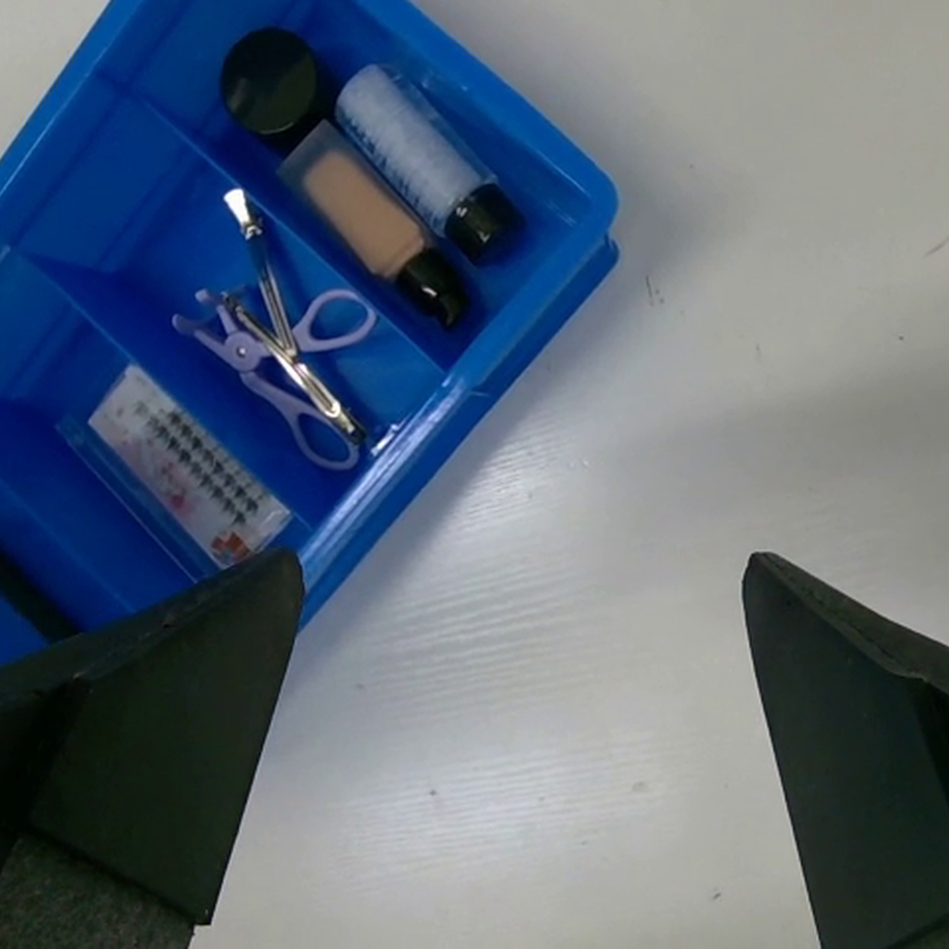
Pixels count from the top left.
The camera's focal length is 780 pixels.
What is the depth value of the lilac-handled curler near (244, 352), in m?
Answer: 0.350 m
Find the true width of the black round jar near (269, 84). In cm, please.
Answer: 4.7 cm
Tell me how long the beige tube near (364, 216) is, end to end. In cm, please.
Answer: 6.9 cm
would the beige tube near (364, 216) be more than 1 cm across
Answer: Yes
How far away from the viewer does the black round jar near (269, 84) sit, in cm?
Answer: 32.6 cm
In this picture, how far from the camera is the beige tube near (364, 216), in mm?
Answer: 326 mm
